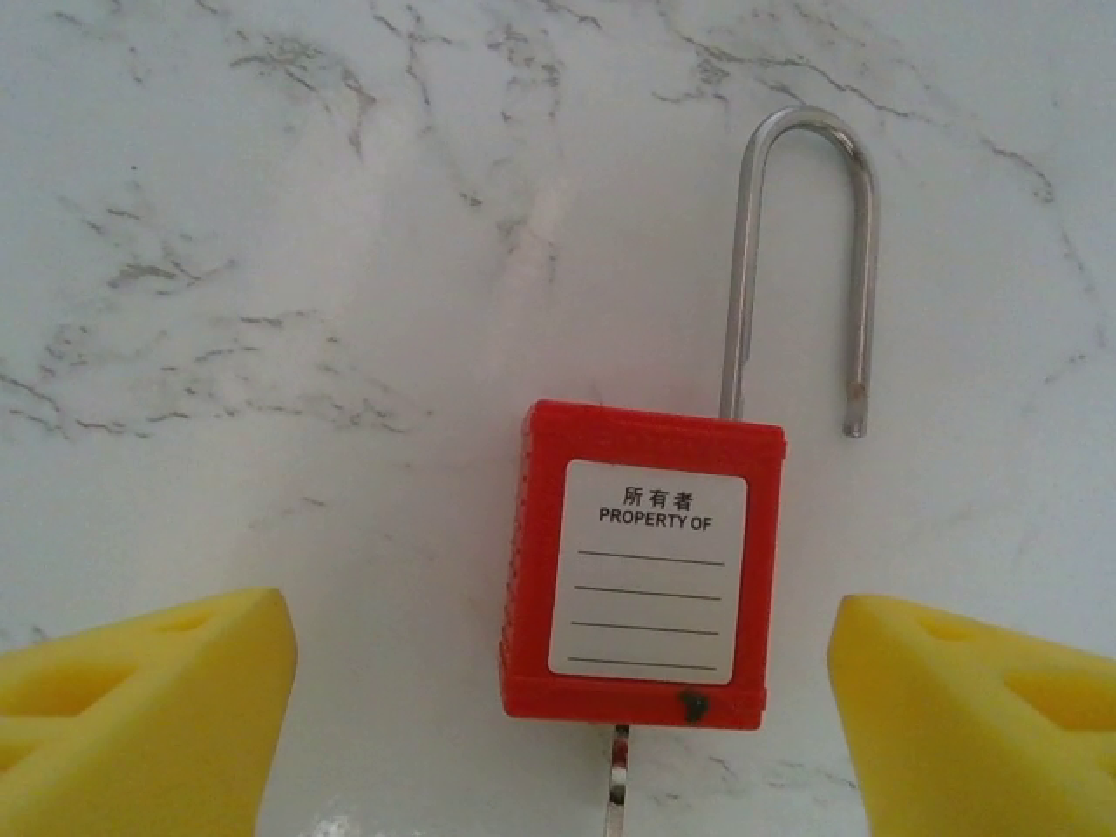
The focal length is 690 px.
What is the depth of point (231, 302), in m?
0.112
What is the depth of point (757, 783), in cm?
12.0
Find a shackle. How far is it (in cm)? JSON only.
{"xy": [815, 121], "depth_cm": 12.6}
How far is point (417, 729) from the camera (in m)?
0.113
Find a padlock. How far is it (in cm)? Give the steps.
Position in the image: (637, 614)
Edge pixels: (534, 406), (778, 494)
Size in pixels = sqrt((778 - 534)^2 + (494 - 406)^2) = 259 px
Actual size: about 3.9 cm
Distance from the camera = focal length * actual size / size in pixels = 690 * 3.9 / 259 = 10.4 cm
